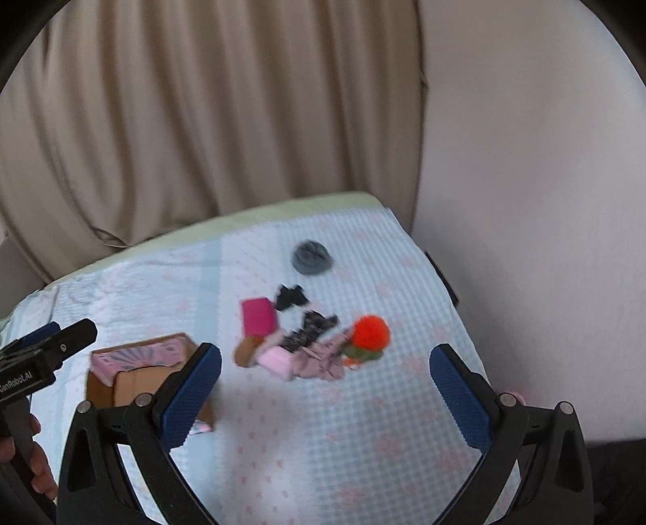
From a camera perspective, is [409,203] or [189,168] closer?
[189,168]

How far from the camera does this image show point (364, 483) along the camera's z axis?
0.973 ft

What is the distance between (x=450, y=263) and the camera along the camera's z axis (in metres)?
0.740

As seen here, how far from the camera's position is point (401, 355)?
45.4cm

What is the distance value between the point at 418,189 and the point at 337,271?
0.507 metres

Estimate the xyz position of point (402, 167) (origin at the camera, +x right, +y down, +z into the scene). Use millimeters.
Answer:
(282, -387, 795)

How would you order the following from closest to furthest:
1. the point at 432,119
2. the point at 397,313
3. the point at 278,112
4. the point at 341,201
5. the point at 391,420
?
the point at 391,420, the point at 397,313, the point at 432,119, the point at 278,112, the point at 341,201

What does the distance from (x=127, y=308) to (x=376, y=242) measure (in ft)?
2.588

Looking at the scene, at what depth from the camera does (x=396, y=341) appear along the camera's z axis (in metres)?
0.477

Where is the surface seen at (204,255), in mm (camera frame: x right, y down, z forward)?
(-368, -62, 706)

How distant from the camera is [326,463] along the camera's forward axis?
33.2 centimetres

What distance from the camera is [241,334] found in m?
0.523

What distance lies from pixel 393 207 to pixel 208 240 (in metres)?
0.691

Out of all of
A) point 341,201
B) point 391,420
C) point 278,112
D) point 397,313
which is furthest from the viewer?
point 341,201

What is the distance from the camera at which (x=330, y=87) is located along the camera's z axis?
0.647 metres

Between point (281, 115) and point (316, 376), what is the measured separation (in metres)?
0.772

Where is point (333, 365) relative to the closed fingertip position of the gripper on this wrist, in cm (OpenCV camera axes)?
(1.8, 13.5, 32.6)

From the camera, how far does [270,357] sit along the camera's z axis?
0.446m

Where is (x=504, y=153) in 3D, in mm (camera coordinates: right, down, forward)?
(405, -275, 396)

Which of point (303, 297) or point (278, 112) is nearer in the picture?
point (303, 297)

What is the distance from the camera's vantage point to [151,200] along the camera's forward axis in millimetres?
734

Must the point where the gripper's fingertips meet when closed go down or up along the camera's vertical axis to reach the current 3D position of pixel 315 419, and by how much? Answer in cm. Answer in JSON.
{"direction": "down", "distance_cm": 22.1}

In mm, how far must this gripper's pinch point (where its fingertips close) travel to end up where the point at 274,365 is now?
347

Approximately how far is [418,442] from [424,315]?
27.2 cm

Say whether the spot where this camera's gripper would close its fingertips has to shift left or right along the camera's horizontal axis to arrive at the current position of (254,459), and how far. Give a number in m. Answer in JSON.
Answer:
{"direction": "left", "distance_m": 0.124}

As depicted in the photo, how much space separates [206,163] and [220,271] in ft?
1.379

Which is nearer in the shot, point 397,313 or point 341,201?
point 397,313
